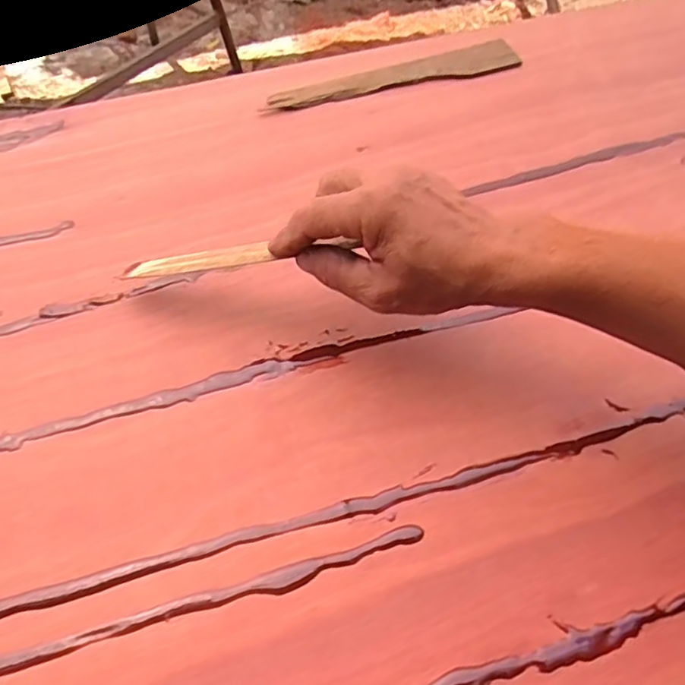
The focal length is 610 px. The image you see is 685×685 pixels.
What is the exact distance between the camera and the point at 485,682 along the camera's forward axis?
30.9 centimetres

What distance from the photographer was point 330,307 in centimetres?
42.7

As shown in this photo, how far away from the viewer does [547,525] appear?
35.2 cm

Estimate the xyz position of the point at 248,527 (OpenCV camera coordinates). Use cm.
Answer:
(-5.3, 10.5, 34.5)

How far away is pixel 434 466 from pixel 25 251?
33.0cm

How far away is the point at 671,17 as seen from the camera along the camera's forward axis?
628mm

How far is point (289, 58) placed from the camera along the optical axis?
2.26m

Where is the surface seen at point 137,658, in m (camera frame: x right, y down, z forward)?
(-0.104, 0.161, 0.310)

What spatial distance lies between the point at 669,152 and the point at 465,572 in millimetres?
408

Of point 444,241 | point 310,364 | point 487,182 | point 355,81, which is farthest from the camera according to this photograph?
point 355,81

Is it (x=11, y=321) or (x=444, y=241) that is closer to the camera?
(x=444, y=241)

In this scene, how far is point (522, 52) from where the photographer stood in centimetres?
58.7

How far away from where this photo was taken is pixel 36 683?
0.993ft

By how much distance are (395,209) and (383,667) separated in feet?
0.78

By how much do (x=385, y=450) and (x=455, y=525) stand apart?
6.0 centimetres

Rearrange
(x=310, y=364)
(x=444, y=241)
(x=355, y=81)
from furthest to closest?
(x=355, y=81)
(x=310, y=364)
(x=444, y=241)

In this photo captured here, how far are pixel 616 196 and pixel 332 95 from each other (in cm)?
26.0

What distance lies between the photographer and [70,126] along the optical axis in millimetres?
515

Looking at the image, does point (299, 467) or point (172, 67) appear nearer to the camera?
point (299, 467)

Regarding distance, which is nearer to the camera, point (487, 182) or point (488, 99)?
point (487, 182)

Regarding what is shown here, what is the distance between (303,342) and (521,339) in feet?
0.48

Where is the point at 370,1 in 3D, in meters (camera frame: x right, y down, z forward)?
(0.113, -1.384, 2.476)

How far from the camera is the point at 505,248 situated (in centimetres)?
32.8
